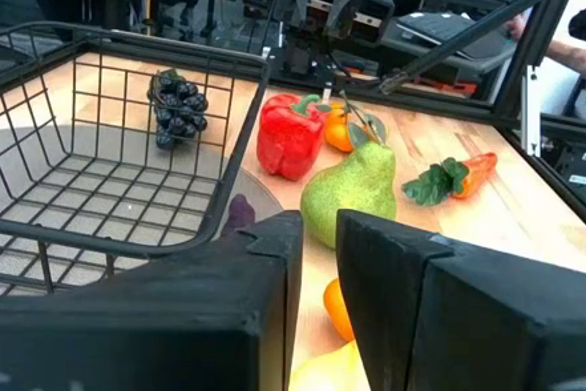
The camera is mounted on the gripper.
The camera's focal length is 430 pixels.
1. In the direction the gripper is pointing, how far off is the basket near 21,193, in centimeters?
Roughly 22.6 cm.
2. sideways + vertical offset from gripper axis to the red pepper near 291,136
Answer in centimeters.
Move the gripper 0.1 cm left and 7.3 cm down.
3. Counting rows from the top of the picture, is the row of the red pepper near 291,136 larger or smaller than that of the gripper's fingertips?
The row number is smaller for the red pepper near 291,136.
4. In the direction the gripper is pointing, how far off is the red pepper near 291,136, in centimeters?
Roughly 31.4 cm.
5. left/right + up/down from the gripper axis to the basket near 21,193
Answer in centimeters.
The alignment correction needed for the basket near 21,193 in gripper coordinates is 22.7 cm left and 9.5 cm down.
